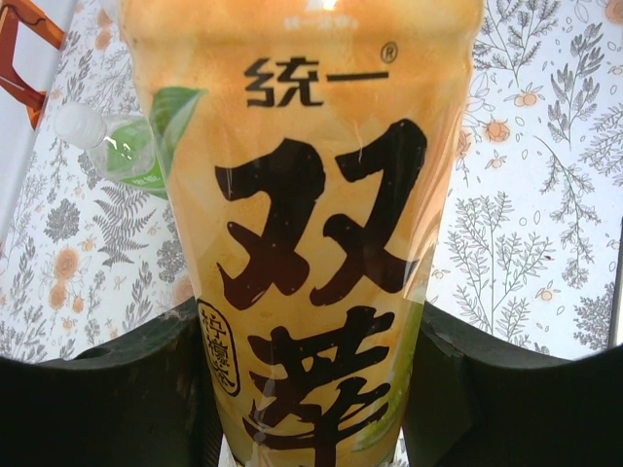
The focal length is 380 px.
Compute the depth of point (113, 246) in camera coordinates. (Unit: cm) Round it. Tell me briefly.
The range from the camera to point (113, 246) is 46 centimeters.
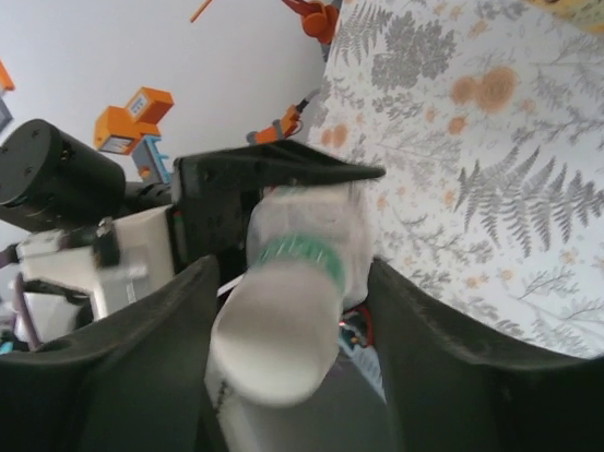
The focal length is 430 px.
Compute the depth of point (427, 324) in camera coordinates. (Unit: cm) Round it. Tell me briefly.
The range from the camera to point (427, 324) is 9 centimeters.
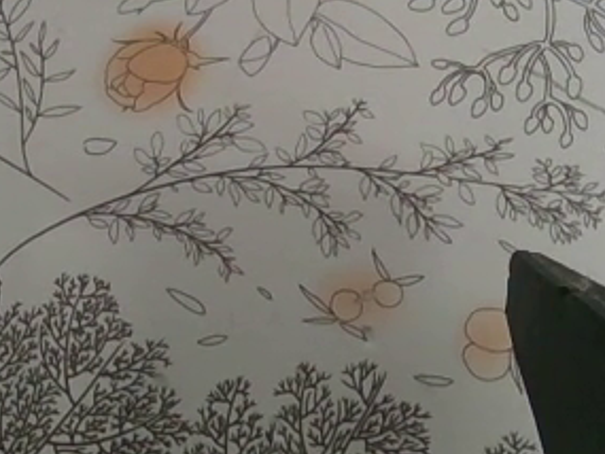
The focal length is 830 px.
Compute the depth of point (202, 202) in camera coordinates. (Unit: cm) Round it. Tell me briefly.
The range from the camera to point (202, 202) is 18 centimeters.
